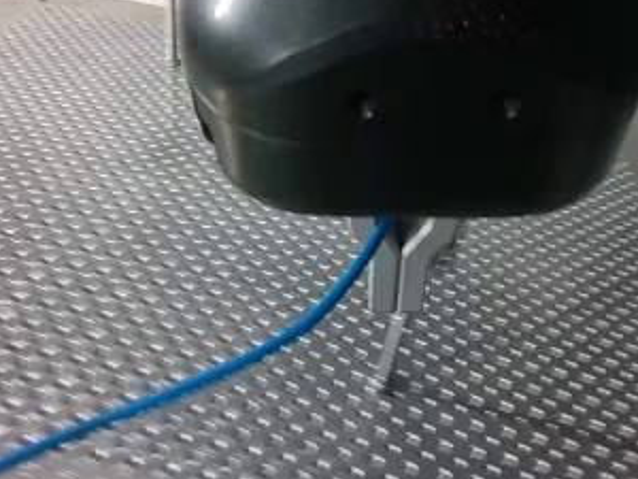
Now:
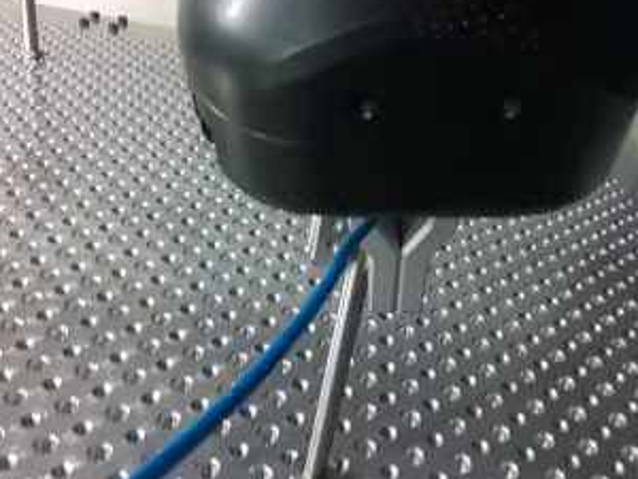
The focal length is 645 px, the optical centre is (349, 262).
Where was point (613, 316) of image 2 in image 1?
[598, 287]
